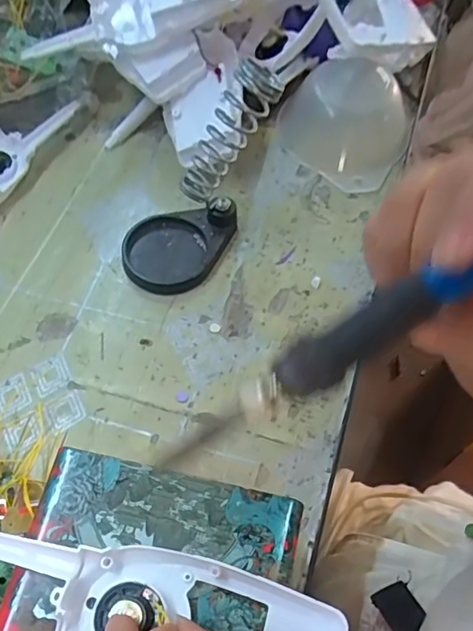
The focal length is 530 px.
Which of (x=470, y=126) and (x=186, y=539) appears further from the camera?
(x=470, y=126)

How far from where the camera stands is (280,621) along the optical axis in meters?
0.19

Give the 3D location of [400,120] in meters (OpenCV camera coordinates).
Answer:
(0.134, -0.147, 0.509)

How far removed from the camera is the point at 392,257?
0.20 metres

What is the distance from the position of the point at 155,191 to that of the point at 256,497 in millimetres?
309

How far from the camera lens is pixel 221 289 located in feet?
1.36

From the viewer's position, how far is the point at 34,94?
0.49 m

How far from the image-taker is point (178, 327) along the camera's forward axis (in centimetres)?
39.3

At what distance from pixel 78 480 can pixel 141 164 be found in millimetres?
322

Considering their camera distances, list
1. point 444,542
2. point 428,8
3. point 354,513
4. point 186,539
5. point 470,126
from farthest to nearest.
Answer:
point 470,126
point 428,8
point 354,513
point 444,542
point 186,539

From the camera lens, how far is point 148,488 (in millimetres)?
227

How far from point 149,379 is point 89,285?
93 millimetres

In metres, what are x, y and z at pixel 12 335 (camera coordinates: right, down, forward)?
(-0.161, 0.020, 0.382)

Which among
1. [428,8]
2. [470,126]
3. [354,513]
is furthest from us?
[470,126]

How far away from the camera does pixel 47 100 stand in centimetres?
50.3

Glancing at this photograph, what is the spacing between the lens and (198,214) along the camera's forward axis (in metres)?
0.44

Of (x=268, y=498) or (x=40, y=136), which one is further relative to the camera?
(x=40, y=136)

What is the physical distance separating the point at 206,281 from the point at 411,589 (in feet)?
0.86

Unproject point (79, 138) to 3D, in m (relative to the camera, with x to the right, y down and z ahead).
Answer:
(-0.136, -0.137, 0.506)

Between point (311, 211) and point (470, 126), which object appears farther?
point (470, 126)

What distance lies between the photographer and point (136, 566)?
203 millimetres

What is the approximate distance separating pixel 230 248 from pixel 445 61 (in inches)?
20.80

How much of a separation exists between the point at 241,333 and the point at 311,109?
20.7 cm
